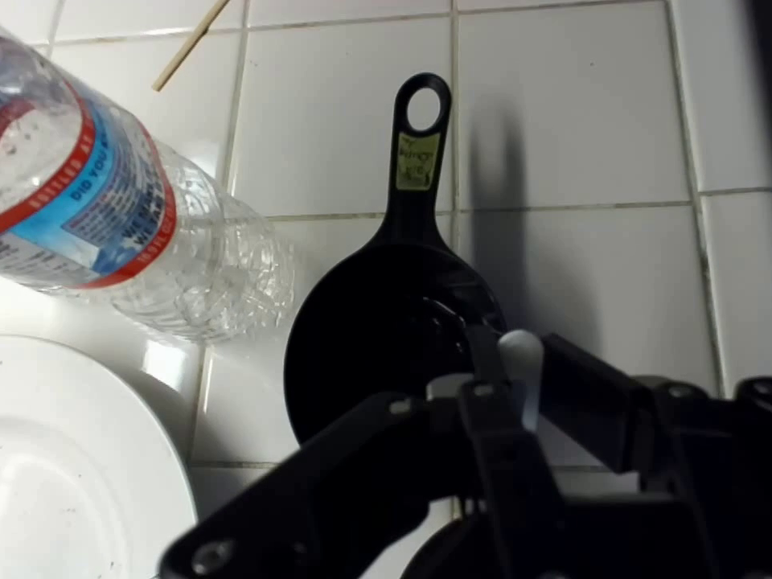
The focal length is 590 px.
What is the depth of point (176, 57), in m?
0.316
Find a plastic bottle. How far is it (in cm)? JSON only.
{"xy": [113, 193], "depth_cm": 14.4}
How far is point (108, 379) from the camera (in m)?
0.241
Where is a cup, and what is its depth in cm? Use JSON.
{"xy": [378, 322], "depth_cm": 25.2}
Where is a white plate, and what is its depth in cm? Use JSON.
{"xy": [25, 482], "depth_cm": 24.6}
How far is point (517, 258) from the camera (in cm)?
25.8
